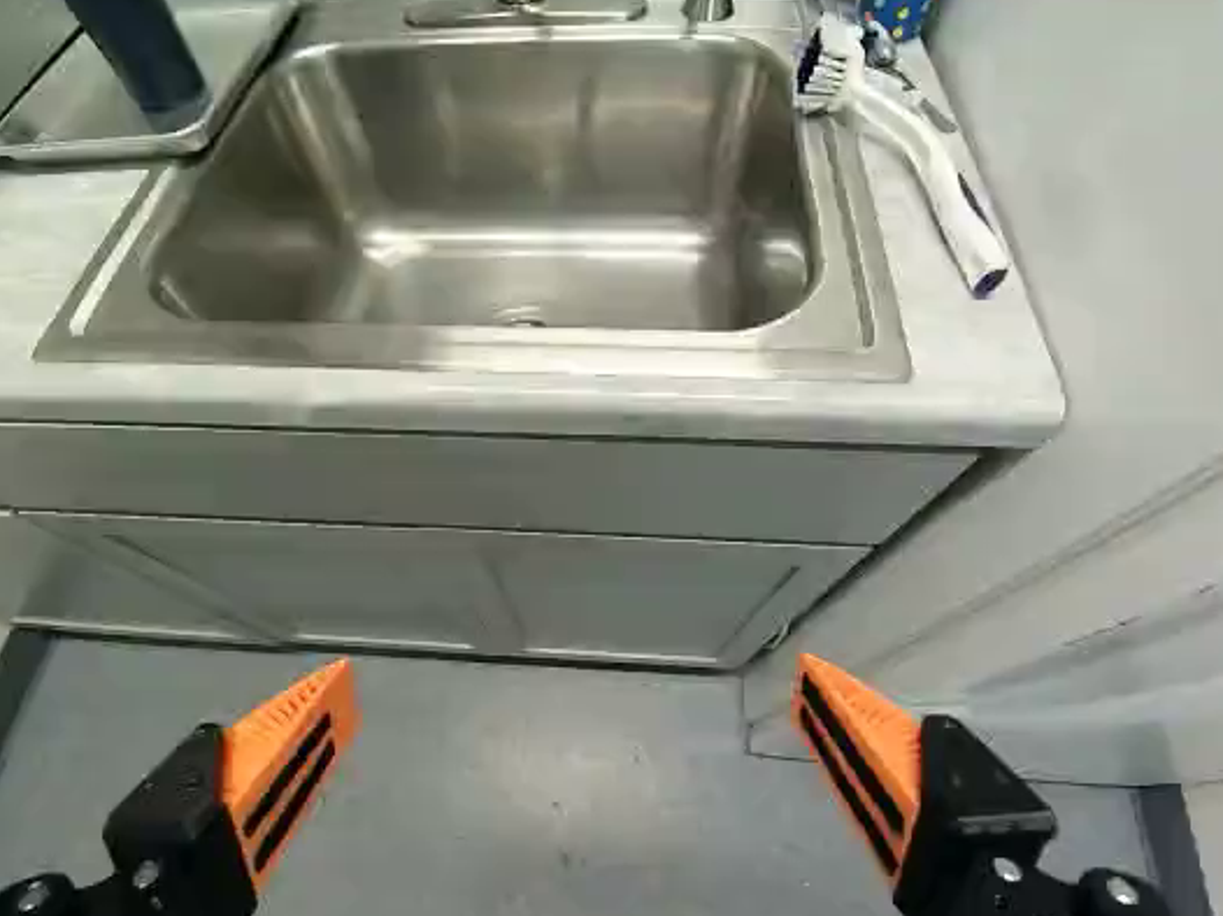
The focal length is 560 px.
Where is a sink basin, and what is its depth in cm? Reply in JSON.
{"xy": [498, 198], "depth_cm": 70.6}
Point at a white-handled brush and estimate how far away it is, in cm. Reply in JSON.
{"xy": [831, 70], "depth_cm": 44.4}
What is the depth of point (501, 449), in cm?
41.6
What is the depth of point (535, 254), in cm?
73.2
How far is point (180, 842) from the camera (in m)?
0.107
